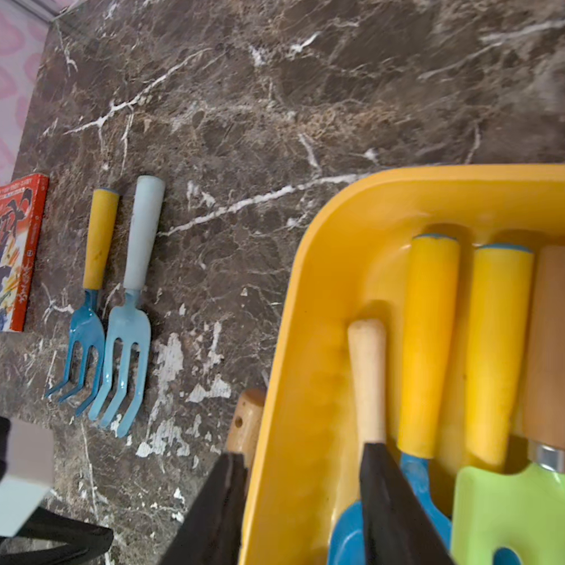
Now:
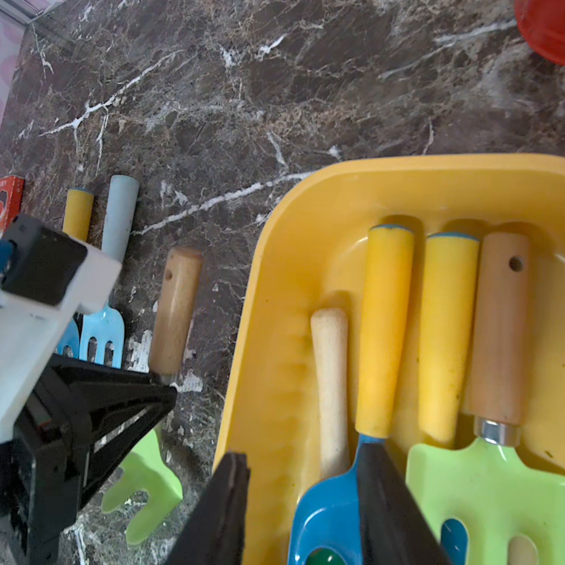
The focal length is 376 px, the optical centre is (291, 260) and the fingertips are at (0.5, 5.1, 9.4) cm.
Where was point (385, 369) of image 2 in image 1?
[429, 386]
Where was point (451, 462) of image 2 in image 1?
[503, 488]
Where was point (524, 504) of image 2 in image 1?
out of view
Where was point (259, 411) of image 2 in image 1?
[295, 424]
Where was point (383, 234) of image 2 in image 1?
[428, 245]
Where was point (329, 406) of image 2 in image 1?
[367, 422]
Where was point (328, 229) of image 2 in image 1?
[368, 237]
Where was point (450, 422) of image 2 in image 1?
[500, 444]
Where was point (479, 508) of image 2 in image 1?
[534, 538]
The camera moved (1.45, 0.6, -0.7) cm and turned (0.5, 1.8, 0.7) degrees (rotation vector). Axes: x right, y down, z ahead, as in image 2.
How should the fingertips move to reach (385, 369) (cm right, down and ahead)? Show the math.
Same point in image 1: (429, 386)
Lens distortion: small
With the camera's turn undone = (429, 386) rotated by (-0.5, -1.8, -0.7) degrees = (418, 387)
Disparity in x = 418 - 385 = 33 px
Pixels from centre = 418 - 291 = 127 px
Depth = (focal length × move right - pixels from centre × move ahead) / disparity = (376 × 1.45 - 127 × (-0.7)) / 33 = (545.2 - (-88.9)) / 33 = 634.1 / 33 = 19.2 cm
Right of the camera ≈ 4.8 cm
Down from the camera ≈ 5.2 cm
From the fingertips = (right, down, depth) - fingertips = (4.8, 5.2, 19.2) - (0.5, 5.1, 9.4) = (4.3, 0.1, 9.8) cm
Between the fingers? no
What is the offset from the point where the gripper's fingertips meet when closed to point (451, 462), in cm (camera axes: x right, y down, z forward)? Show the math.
Same point in image 1: (503, 488)
Lens distortion: small
With the camera's turn undone = (503, 488) rotated by (-0.5, -1.8, -0.7) degrees = (491, 486)
Disparity in x = 491 - 451 = 40 px
Pixels from centre = 491 - 291 = 200 px
Depth = (focal length × move right - pixels from centre × move ahead) / disparity = (376 × 1.45 - 200 × (-0.7)) / 40 = (545.2 - (-140)) / 40 = 685.2 / 40 = 17.1 cm
Right of the camera ≈ 7.3 cm
Down from the camera ≈ 8.6 cm
From the fingertips = (right, down, depth) - fingertips = (7.3, 8.6, 17.1) - (0.5, 5.1, 9.4) = (6.8, 3.5, 7.7) cm
Between the fingers? no
